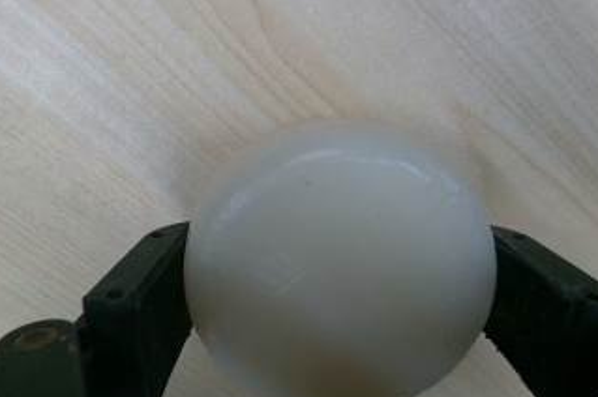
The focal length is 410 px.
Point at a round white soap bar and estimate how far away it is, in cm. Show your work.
Position in the image: (340, 263)
Opposite edges: (186, 268), (495, 268)
Apparent size = 495 - 186 = 309 px
Physical size ~ 6.1 cm
Depth = focal length * physical size / apparent size = 410 * 6.1 / 309 = 8.1 cm
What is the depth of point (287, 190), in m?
0.072
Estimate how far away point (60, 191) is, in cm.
11.1
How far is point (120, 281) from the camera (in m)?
0.071
